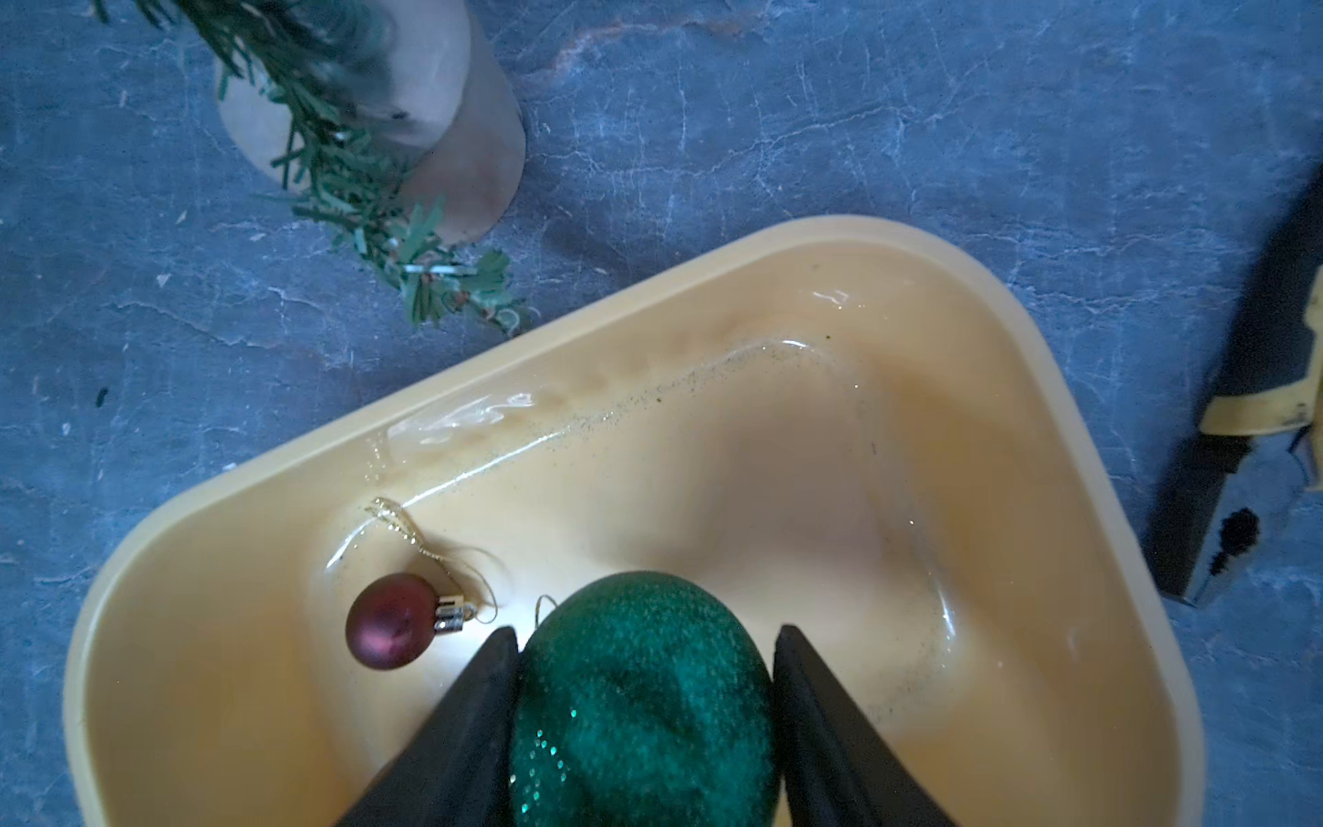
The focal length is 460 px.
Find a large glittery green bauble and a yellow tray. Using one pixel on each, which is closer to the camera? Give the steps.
Large glittery green bauble: pixel (641, 742), depth ~ 7.0 cm
Yellow tray: pixel (796, 426), depth ~ 16.6 cm
Comparison: 7.0 < 16.6
Answer: large glittery green bauble
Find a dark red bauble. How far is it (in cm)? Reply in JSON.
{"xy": [393, 613], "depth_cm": 15.0}
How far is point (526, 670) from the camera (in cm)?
8.2
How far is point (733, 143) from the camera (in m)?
0.17
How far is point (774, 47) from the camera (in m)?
0.17
